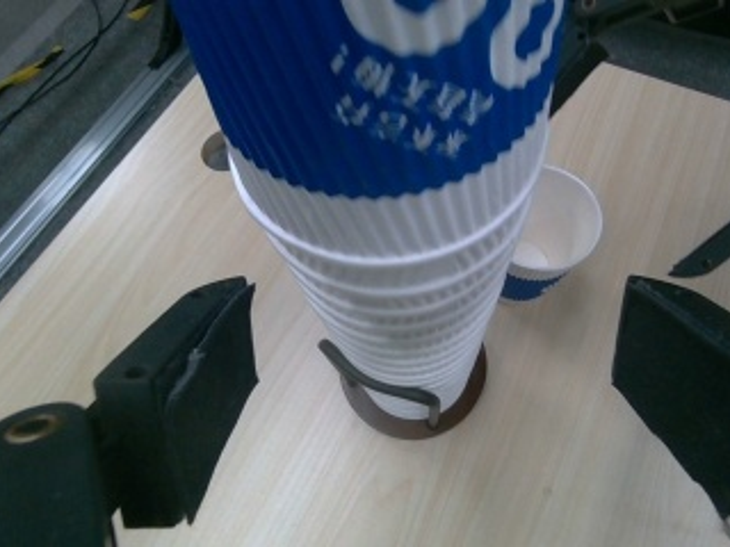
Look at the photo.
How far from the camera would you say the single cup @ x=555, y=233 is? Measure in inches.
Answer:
14.2 inches
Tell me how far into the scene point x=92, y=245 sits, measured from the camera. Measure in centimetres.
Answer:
43.9 centimetres
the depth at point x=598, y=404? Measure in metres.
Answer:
0.347 metres
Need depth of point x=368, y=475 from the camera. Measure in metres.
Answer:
0.343 metres
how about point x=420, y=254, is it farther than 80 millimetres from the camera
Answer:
Yes
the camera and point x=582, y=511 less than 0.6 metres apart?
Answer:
Yes
